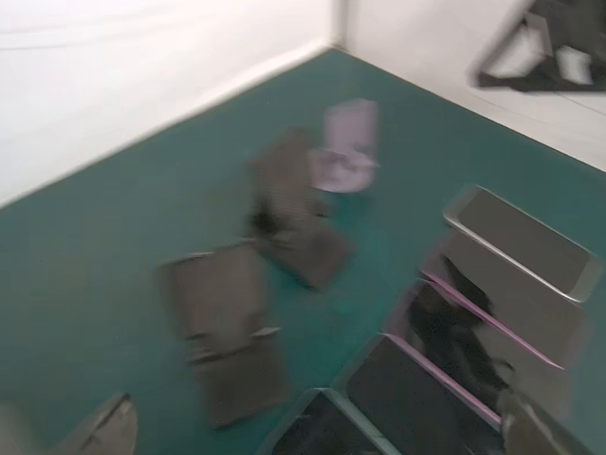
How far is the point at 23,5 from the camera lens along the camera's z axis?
39.9cm

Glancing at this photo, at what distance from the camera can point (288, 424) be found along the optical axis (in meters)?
0.319

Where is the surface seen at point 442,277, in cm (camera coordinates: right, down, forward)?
(14.5, 4.7, 39.9)

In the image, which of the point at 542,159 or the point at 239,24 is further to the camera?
the point at 239,24

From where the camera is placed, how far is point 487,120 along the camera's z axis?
1.863 feet

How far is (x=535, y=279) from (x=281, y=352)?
26.9 centimetres

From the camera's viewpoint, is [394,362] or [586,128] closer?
[394,362]

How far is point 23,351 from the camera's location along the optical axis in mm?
369

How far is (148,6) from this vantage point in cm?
48.4

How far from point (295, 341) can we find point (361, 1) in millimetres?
614

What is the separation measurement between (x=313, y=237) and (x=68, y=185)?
330 mm

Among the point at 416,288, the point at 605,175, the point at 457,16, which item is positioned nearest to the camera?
the point at 416,288

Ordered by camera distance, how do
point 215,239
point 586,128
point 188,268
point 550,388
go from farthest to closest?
point 586,128 > point 215,239 > point 550,388 > point 188,268

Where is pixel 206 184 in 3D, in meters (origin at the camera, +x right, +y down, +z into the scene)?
(-0.124, -0.054, 0.501)

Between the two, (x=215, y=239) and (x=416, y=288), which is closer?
(x=416, y=288)

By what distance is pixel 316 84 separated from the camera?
64.5 cm

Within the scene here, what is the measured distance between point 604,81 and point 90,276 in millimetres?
488

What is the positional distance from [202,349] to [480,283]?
0.901ft

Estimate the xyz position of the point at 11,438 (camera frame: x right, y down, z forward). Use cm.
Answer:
(-16.9, 11.3, 23.9)

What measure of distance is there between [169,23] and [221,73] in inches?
4.55

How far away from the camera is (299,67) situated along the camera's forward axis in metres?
0.684

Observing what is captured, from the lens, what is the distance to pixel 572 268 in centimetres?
40.3

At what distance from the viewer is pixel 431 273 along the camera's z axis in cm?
40.2
